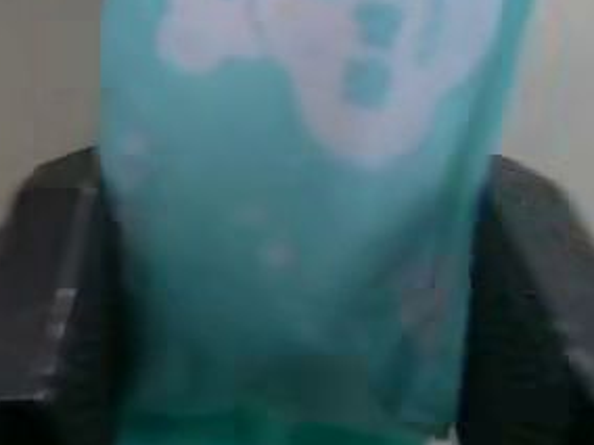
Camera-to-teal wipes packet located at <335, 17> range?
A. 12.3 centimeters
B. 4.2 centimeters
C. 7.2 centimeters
C

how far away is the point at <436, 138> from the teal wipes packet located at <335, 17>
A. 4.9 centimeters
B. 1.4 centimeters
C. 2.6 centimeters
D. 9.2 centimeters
B

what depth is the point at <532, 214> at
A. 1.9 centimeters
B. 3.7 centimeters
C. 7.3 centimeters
C

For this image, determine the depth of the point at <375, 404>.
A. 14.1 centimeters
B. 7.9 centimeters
B

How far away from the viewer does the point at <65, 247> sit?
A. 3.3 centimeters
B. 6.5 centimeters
B

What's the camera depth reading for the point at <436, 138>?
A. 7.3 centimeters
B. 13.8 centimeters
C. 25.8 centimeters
A

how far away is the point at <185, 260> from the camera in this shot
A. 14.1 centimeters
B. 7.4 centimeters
B

